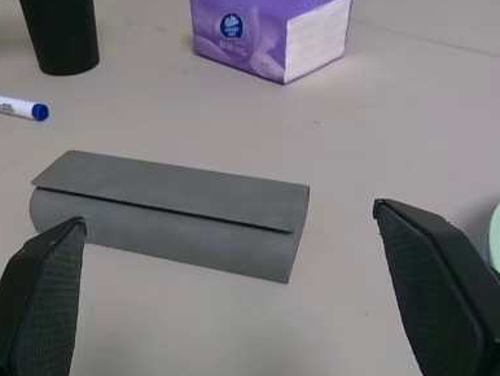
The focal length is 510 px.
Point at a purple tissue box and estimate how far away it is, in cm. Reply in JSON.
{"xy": [272, 26], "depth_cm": 43.4}
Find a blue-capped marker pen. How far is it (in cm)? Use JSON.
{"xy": [20, 108], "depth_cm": 42.9}
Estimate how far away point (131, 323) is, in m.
0.257
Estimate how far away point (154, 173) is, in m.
0.309
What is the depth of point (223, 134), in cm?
39.8
